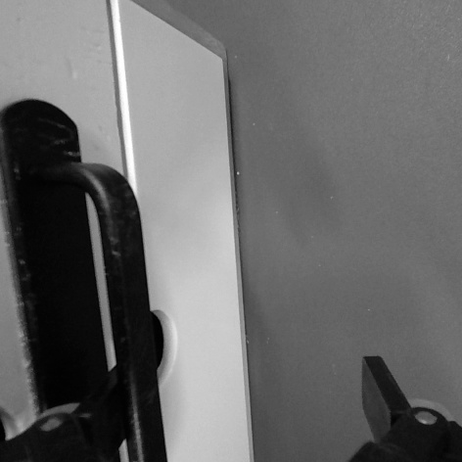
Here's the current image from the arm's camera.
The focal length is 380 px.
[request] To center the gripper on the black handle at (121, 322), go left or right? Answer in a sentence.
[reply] I'd say left.
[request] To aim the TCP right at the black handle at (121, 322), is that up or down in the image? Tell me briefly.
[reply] Up in the wrist-cam view.
